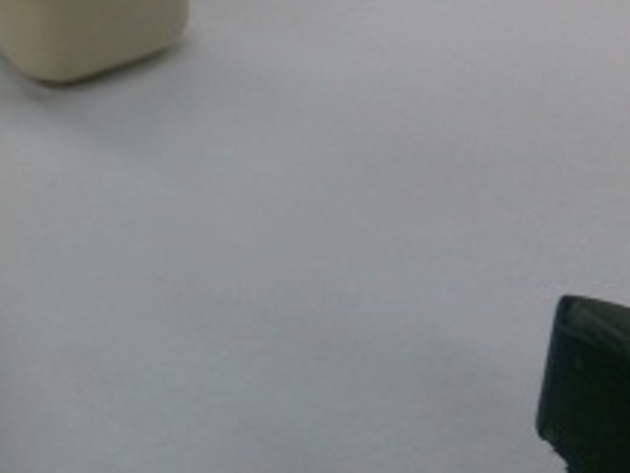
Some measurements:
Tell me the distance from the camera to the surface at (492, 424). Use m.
approx. 0.151 m
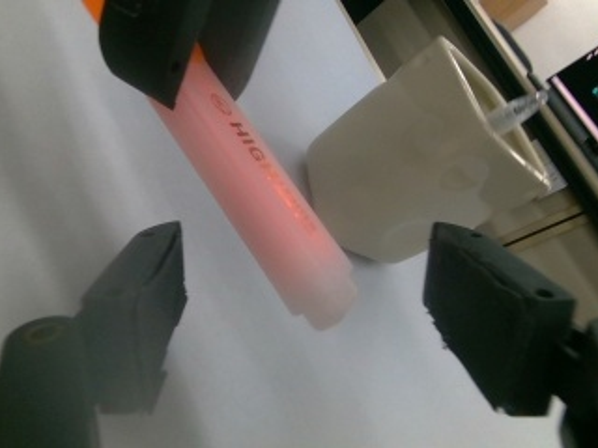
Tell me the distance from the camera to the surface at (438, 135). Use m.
approx. 0.191 m
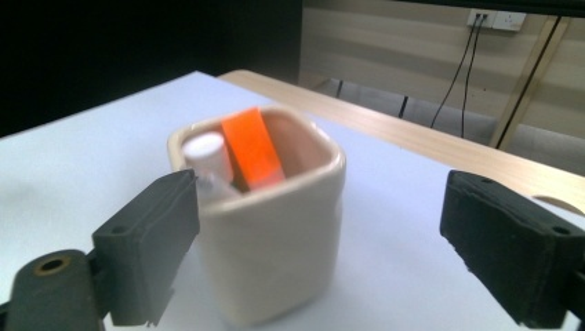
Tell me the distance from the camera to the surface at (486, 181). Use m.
approx. 0.087 m
